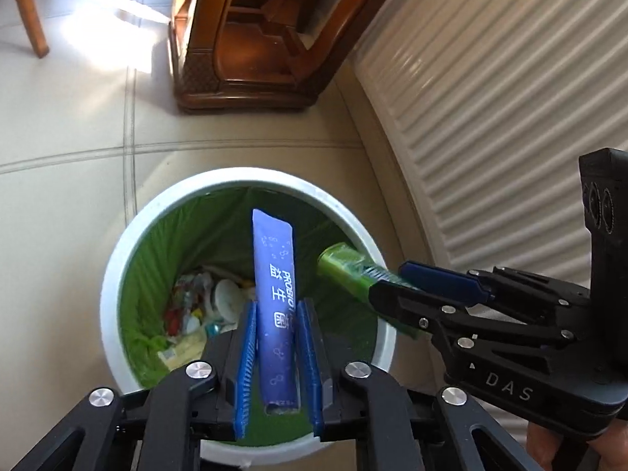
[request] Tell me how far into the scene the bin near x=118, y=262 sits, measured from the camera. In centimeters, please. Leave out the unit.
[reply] 20.8
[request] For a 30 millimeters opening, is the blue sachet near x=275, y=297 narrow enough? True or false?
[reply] true
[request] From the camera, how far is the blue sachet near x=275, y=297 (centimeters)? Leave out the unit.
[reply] 11.7
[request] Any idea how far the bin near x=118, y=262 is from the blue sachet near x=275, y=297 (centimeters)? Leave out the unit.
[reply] 14.5
